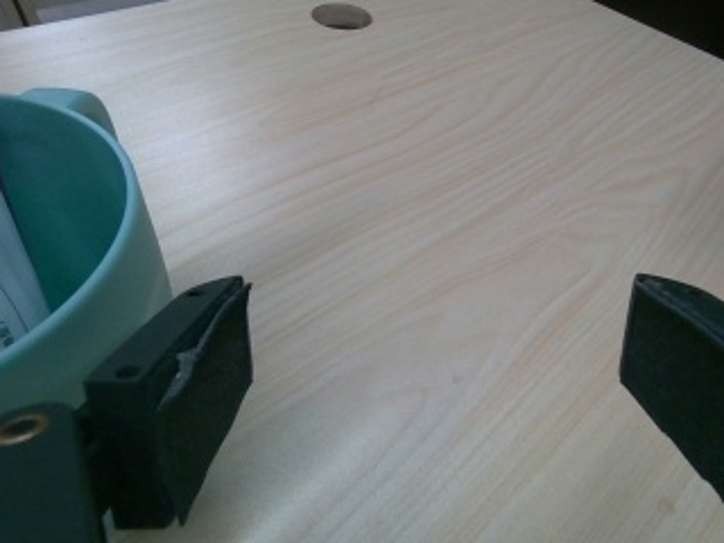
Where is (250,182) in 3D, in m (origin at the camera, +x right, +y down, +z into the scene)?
(-0.058, -0.047, 0.261)

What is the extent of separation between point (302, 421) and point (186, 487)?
0.364ft

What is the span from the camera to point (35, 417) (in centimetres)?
6.5

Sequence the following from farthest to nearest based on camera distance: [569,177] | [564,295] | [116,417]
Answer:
[569,177] > [564,295] > [116,417]

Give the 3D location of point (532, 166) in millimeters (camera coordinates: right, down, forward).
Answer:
(103, -63, 289)

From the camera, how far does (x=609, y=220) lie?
263mm

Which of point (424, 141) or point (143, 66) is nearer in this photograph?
point (424, 141)

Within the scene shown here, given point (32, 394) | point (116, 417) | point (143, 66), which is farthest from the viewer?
point (143, 66)

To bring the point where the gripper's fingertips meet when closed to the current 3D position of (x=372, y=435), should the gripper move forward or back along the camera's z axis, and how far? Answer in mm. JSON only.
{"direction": "forward", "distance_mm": 65}

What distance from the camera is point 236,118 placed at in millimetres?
297

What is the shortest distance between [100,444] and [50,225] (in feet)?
0.363

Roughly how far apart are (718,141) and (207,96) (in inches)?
13.60

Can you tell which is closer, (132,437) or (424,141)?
(132,437)

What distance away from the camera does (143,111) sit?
29.4 centimetres

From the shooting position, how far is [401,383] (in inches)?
7.57

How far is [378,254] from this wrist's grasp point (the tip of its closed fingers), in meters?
0.123

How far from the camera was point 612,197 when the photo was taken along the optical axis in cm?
27.6

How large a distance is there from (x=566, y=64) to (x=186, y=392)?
40.7 cm

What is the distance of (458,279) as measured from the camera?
0.748ft

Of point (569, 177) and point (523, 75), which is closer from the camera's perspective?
point (569, 177)

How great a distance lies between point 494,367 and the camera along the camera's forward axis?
199 mm

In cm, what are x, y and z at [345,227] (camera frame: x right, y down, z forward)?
(-0.8, -2.2, 24.4)

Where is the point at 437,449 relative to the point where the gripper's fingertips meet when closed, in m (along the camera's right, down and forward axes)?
(0.012, 0.057, 0.064)

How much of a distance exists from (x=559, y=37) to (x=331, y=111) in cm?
24.0

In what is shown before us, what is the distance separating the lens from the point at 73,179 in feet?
0.450

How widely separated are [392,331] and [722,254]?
0.191 meters

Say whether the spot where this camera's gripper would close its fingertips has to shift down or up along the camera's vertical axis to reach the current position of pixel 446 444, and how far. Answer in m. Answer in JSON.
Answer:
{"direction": "down", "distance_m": 0.056}
